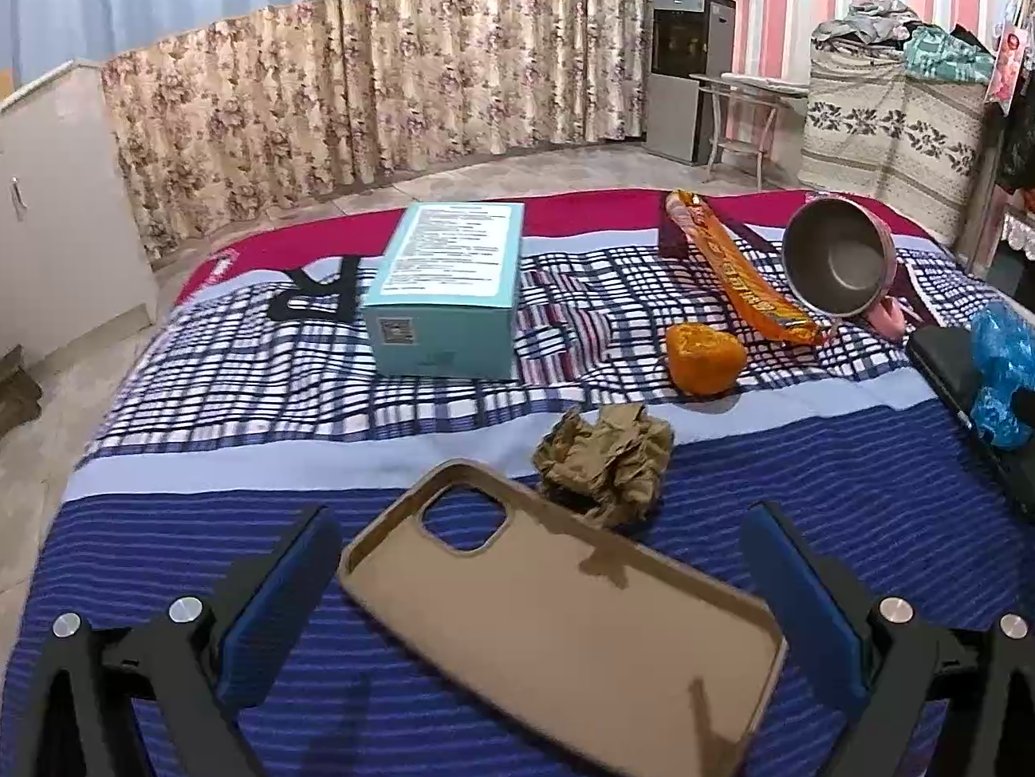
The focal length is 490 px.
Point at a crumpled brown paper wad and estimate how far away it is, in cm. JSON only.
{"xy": [608, 461], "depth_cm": 16.9}
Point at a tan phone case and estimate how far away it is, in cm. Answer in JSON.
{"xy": [564, 644], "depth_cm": 14.2}
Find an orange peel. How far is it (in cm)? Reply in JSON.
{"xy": [705, 357], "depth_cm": 22.1}
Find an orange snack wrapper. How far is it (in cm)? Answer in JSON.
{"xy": [739, 278], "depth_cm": 27.0}
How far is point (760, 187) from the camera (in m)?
2.167
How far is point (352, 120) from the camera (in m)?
1.879
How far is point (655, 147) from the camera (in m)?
2.644
